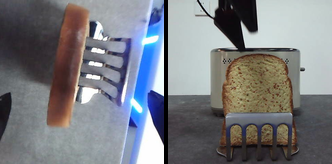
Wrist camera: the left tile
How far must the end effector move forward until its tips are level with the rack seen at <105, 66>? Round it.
About 0.16m.
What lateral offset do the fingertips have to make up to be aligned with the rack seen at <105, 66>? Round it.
0.04m right.
